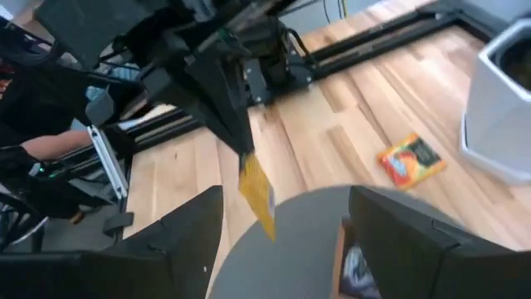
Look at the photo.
The gap from the gripper tips to the orange tea packet at (258, 195) is around 7.9 cm.
